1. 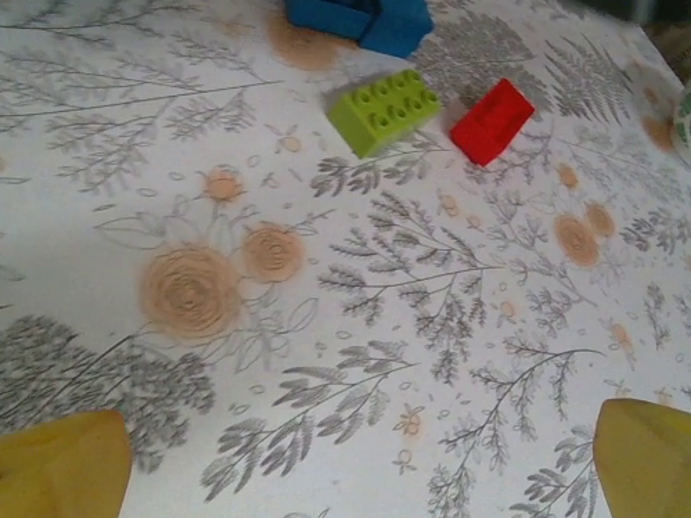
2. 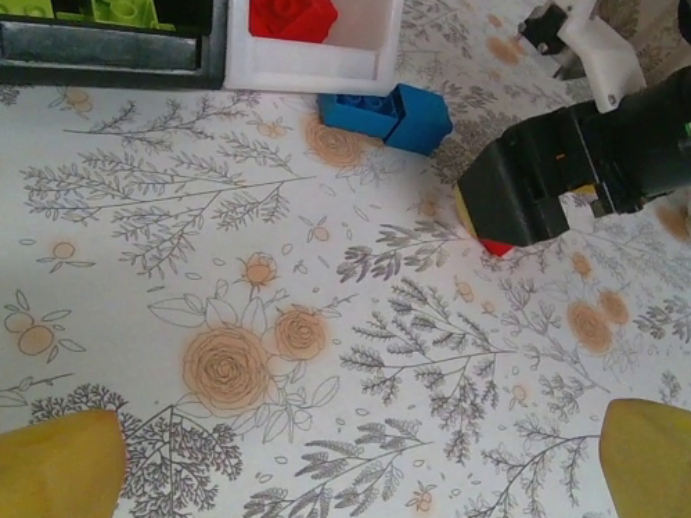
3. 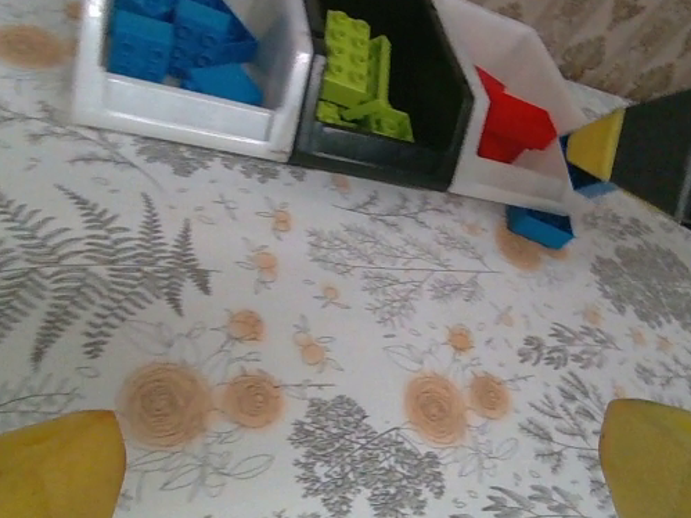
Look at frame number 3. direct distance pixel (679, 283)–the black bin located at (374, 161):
34.1 cm
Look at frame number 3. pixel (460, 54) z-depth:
39.1 cm
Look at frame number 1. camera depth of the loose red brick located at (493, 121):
33.4 cm
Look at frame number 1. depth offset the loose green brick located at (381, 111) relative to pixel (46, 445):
21.0 cm
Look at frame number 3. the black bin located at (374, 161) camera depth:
35.3 cm
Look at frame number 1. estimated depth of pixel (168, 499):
18.5 cm
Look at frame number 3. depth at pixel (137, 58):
30.7 cm
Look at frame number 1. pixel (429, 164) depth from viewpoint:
32.1 cm
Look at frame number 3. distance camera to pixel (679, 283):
50.1 cm
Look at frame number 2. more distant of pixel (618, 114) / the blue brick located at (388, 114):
the blue brick located at (388, 114)
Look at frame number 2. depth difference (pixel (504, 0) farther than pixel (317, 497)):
37.5 cm
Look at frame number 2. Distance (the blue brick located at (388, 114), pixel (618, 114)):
14.6 cm
